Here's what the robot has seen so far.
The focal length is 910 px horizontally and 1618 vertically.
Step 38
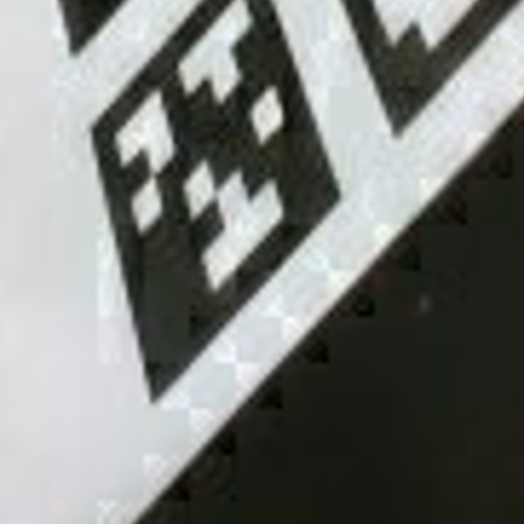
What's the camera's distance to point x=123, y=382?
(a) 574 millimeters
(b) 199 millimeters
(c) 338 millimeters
(b) 199 millimeters
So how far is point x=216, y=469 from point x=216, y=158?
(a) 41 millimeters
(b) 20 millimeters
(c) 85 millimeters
(a) 41 millimeters
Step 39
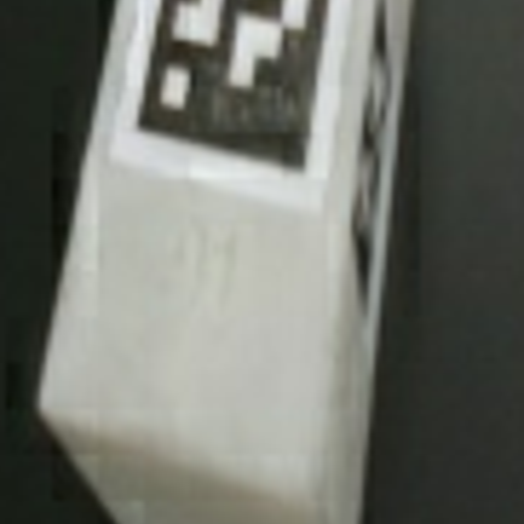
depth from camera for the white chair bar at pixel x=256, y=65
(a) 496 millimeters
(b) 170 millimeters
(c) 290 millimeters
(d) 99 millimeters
(d) 99 millimeters
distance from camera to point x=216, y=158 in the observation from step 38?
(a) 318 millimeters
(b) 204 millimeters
(b) 204 millimeters
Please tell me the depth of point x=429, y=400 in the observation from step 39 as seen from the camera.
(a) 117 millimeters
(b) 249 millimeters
(a) 117 millimeters
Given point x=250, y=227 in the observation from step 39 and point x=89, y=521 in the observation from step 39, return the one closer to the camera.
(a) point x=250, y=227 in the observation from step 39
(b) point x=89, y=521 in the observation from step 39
(a) point x=250, y=227 in the observation from step 39
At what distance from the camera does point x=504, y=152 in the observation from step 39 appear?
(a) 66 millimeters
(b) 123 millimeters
(b) 123 millimeters
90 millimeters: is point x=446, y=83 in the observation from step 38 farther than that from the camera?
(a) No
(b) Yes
(b) Yes
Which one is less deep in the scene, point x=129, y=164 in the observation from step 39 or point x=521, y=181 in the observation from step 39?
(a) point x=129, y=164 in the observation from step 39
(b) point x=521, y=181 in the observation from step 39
(a) point x=129, y=164 in the observation from step 39
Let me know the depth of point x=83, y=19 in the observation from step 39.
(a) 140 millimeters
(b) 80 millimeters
(a) 140 millimeters
